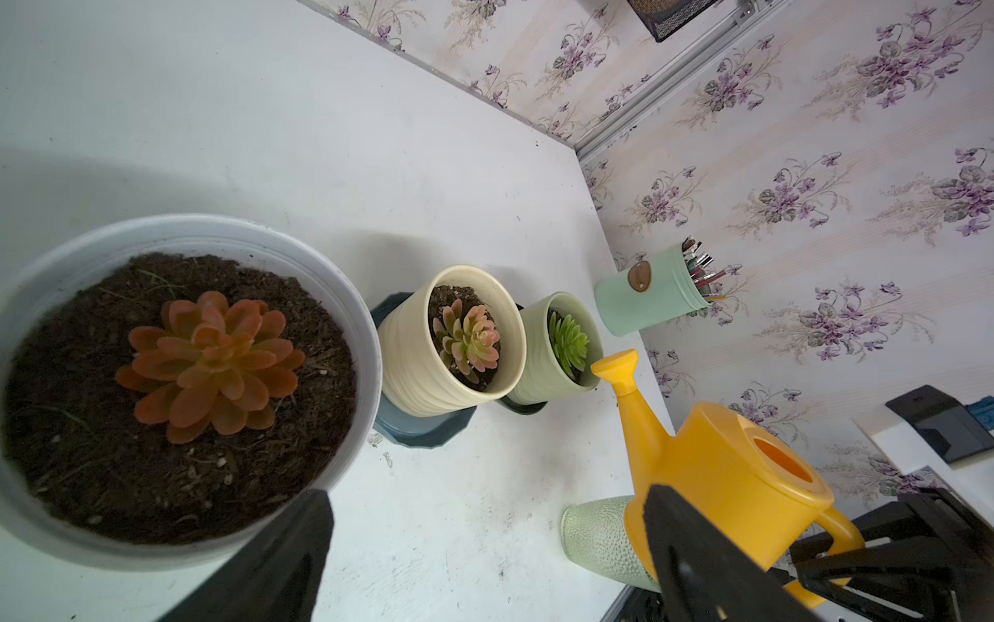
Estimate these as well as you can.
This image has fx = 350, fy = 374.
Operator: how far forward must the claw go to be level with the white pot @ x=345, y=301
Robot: ~11.0 cm
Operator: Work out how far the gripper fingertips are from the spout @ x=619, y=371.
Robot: ~23.2 cm
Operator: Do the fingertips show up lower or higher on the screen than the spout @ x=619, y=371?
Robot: lower
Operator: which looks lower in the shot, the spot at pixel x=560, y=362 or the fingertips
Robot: the fingertips
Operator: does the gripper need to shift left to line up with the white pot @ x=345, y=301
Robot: yep
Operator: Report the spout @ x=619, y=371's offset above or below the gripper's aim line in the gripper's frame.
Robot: down 9.4 cm
